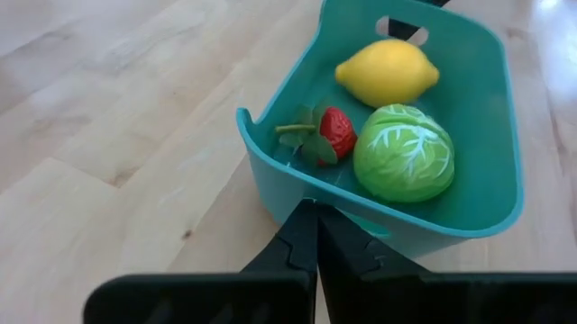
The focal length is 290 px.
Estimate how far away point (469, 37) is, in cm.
16.7
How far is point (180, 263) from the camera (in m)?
0.131
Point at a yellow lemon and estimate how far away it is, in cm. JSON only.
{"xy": [388, 72], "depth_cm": 17.0}
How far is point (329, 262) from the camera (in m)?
0.083
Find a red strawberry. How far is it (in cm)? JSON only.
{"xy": [338, 134], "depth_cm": 15.2}
